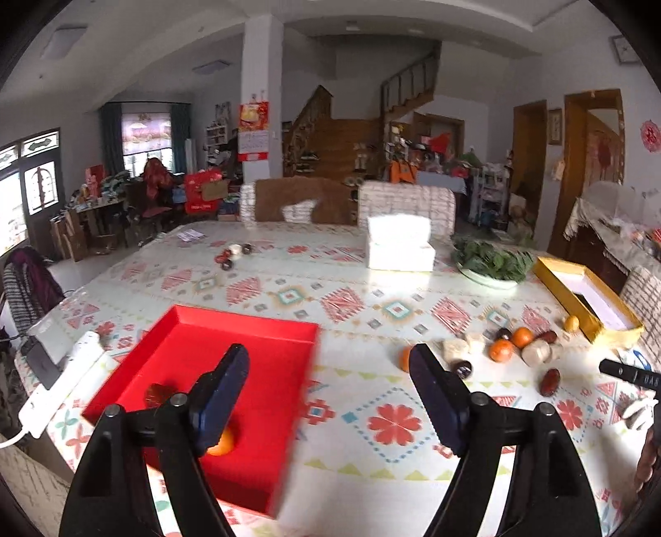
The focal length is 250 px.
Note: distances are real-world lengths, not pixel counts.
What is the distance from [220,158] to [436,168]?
2590 mm

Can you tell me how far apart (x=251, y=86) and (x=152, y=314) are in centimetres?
276.0

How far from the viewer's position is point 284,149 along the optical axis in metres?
3.13

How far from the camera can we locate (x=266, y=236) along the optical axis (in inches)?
28.23

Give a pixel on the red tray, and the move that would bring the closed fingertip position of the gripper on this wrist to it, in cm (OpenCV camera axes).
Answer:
(264, 347), offset (-8.6, 5.6, 19.1)

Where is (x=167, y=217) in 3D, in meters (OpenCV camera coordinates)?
(-2.282, -0.860, 2.980)

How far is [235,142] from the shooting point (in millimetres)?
2510

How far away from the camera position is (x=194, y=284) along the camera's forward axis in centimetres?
47.5

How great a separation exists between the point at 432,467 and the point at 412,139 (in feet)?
11.53

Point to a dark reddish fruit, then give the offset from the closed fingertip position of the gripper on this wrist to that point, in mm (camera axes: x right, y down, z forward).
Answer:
[155,393], offset (-188, 89, 77)

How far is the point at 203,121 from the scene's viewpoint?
5.11 metres

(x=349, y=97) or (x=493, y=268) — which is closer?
(x=493, y=268)

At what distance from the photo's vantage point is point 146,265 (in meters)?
0.56

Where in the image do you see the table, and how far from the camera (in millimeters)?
(372, 474), 175 millimeters

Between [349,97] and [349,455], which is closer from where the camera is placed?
[349,455]

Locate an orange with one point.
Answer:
(220, 444)

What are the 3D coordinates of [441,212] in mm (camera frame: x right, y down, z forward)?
(468, -277, 964)

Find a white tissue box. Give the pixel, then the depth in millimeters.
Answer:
(398, 244), 507 millimeters

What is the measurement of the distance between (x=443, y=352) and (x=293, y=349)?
0.20 m

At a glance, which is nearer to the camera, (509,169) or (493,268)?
(493,268)

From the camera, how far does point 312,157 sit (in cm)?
362.9

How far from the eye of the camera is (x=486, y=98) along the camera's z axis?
3.18 meters
